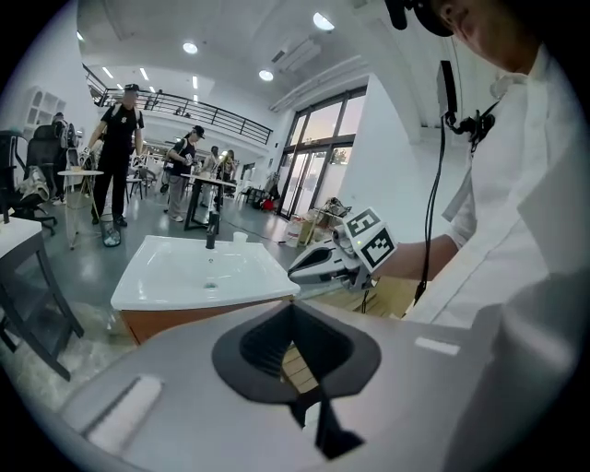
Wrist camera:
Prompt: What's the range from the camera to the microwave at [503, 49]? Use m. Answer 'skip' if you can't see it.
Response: skip

Prompt: For this image, is pixel [194, 285] less than 0.6 m away from the camera? (yes/no)
Response: Yes

Prompt: Estimate the camera's range to the sink at [175, 275]. Use m. Answer 'skip' if you can't see it.
Response: The camera is 0.368 m from the sink at [175, 275].

